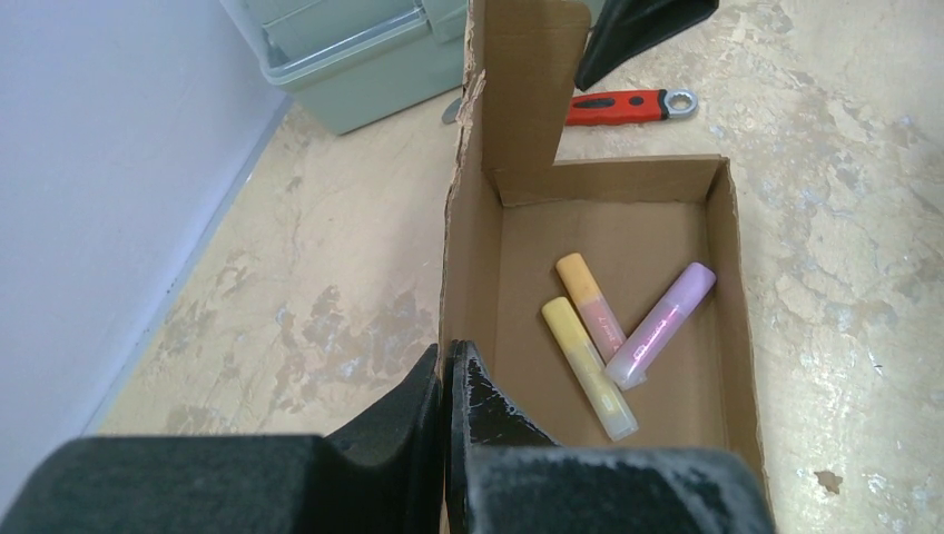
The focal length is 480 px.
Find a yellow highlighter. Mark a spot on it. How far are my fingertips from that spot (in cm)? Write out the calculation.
Where the fingertips would meet: pixel (453, 350), depth ≈ 14.8 cm
Yellow highlighter: pixel (605, 395), depth ≈ 36.3 cm
Forward = object depth − fingertip depth = 36.3 − 14.8 = 21.5 cm
Right of the fingertips ≈ 10.3 cm
Down from the fingertips ≈ 7.0 cm
Total distance = √(forward² + right² + down²) = √(21.5² + 10.3² + 7.0²) = 24.8 cm
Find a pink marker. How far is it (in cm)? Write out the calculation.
Location: (643, 345)
Opposite edges: (616, 382), (704, 267)
Span in the image = √((704 − 616)² + (382 − 267)²) = 145 px
True span ≈ 11.4 cm
Distance = focal length × true span ÷ span in the image = 480 × 11.4 ÷ 145 = 37.7 cm
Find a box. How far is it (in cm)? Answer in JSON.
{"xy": [640, 211], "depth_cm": 41.8}
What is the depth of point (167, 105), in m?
0.509
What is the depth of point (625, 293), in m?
0.398
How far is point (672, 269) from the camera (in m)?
0.394
